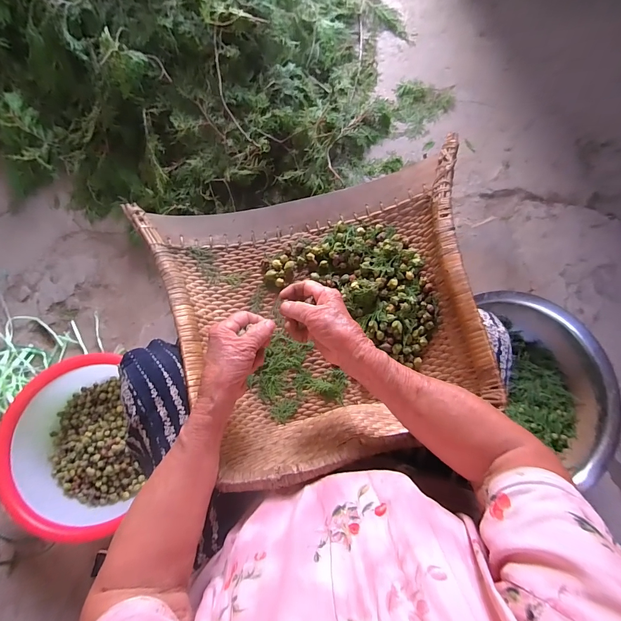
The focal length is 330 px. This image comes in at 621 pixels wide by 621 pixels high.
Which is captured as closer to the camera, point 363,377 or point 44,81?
point 363,377

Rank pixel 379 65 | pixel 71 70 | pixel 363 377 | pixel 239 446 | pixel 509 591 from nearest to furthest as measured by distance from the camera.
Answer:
pixel 509 591, pixel 363 377, pixel 239 446, pixel 71 70, pixel 379 65

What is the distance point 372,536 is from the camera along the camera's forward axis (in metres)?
0.310

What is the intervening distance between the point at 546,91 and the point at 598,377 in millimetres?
873

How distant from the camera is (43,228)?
2.948 ft

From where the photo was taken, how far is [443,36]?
109.5 centimetres

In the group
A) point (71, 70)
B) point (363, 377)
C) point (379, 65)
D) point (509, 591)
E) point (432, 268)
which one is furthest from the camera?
point (379, 65)

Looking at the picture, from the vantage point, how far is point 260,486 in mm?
381

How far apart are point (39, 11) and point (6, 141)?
1.035ft

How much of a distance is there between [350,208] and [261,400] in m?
0.357

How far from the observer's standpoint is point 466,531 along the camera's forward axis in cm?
31.6

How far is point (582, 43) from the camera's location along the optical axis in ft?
3.840

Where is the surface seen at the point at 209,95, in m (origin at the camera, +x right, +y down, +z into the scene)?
(-0.254, -0.543, 0.831)

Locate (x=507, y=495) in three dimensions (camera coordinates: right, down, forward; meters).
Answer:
(0.170, 0.160, 0.285)

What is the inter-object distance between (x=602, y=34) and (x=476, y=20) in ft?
1.498

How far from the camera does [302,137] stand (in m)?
0.894

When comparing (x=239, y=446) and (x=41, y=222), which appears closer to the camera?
(x=239, y=446)

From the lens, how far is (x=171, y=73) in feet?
2.743

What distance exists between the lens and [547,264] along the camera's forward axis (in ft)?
3.049

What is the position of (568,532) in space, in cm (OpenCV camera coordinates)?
(19.1, 16.4, 24.4)

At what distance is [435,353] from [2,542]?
1003 mm

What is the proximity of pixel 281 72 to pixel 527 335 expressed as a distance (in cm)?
95.3
